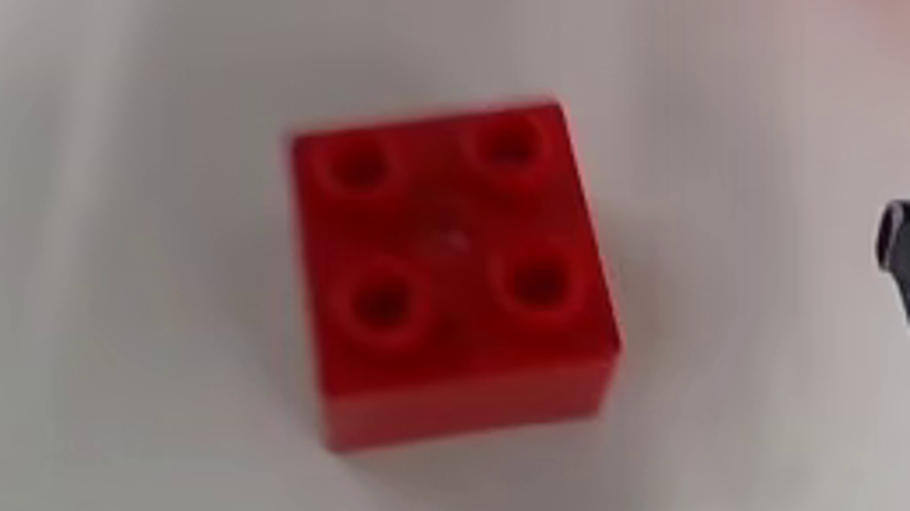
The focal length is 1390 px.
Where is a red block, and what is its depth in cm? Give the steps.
Pixel: (456, 285)
Edges: (434, 119), (478, 427)
Apparent size = sqrt((478 - 434)^2 + (427 - 119)^2) = 311 px
True size: about 3.4 cm
Depth = focal length * true size / apparent size = 1390 * 3.4 / 311 = 15.2 cm
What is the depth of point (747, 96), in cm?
17.4
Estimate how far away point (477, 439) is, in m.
0.157
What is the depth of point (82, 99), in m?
0.184
